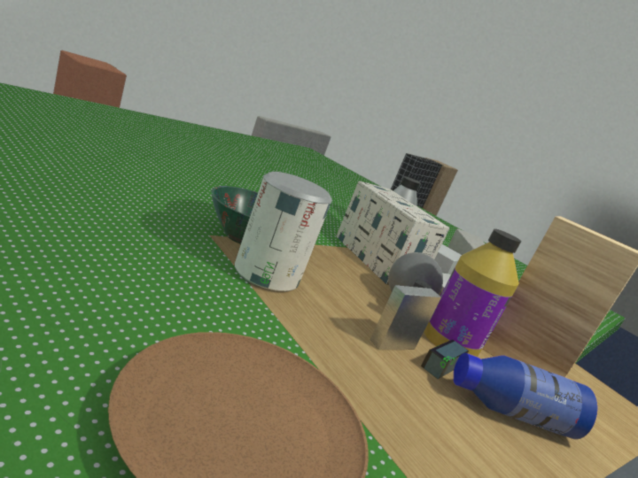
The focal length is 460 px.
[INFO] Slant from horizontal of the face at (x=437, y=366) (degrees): 90°
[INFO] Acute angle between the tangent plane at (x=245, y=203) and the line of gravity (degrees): 31°
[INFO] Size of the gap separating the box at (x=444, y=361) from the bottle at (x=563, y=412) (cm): 0.5 cm
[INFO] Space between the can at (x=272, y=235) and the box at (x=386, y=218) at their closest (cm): 14.6 cm
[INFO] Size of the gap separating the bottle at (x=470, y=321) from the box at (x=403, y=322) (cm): 3.7 cm
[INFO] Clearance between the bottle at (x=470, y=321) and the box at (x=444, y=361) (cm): 0.8 cm
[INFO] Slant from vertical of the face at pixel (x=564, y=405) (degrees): 28°
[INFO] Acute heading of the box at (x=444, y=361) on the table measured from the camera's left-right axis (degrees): 47°
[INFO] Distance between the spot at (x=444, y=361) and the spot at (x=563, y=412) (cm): 10.5 cm
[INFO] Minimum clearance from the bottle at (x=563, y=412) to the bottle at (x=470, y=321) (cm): 4.5 cm
